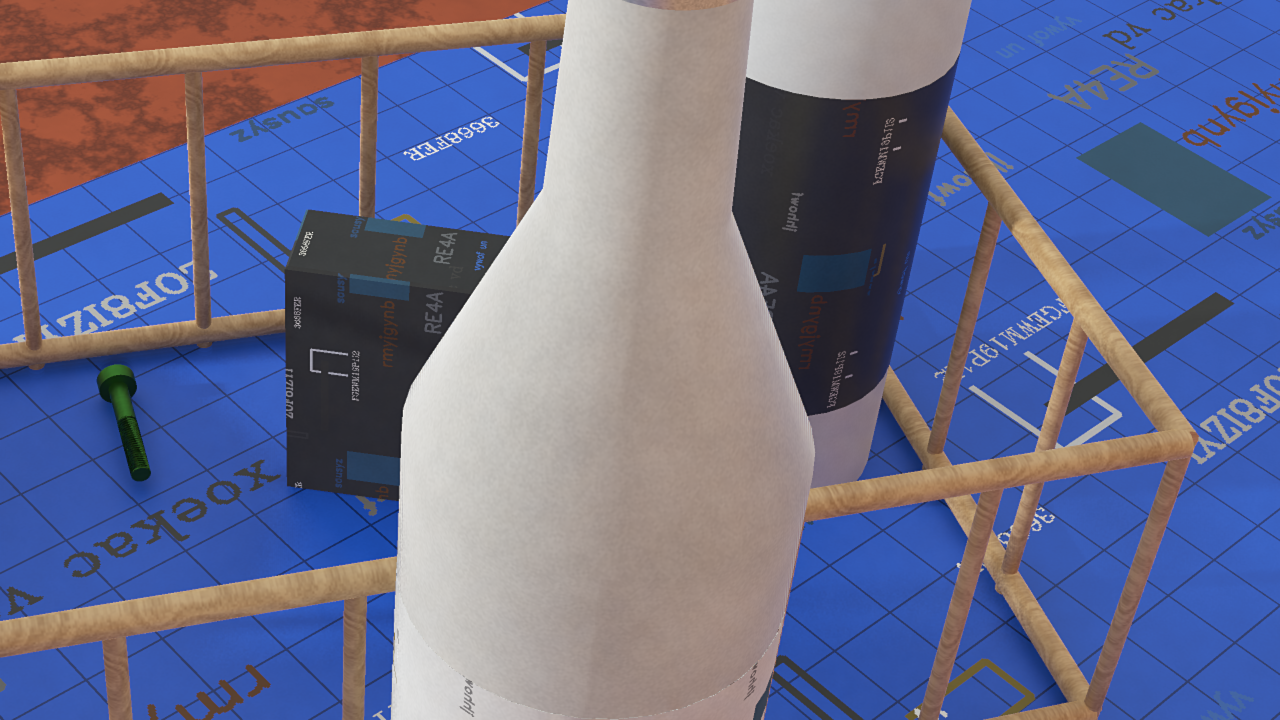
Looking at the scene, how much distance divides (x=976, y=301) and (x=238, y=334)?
233mm

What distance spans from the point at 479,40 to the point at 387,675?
7.50 inches

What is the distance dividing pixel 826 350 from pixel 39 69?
0.771ft

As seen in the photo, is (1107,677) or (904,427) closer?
(1107,677)

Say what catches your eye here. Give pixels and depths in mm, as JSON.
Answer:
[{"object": "bolt", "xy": [120, 395], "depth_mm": 651}]

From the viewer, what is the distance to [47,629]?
0.445 m

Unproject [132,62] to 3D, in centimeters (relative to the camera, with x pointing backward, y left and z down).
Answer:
(-60.9, 14.4, -8.4)

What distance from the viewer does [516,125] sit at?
79.8 centimetres

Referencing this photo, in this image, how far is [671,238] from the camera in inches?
13.67

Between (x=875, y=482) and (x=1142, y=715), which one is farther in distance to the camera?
(x=1142, y=715)

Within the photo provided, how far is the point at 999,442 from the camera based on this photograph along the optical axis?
0.687 meters

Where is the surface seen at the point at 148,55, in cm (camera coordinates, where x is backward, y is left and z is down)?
(-61.1, 14.0, -8.7)

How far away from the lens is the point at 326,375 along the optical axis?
61.0 centimetres

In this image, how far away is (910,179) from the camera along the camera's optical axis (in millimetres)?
585

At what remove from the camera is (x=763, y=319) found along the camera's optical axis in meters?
0.373

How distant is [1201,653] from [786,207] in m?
0.183

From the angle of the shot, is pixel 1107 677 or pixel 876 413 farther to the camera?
pixel 876 413

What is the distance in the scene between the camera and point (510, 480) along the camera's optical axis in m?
0.364
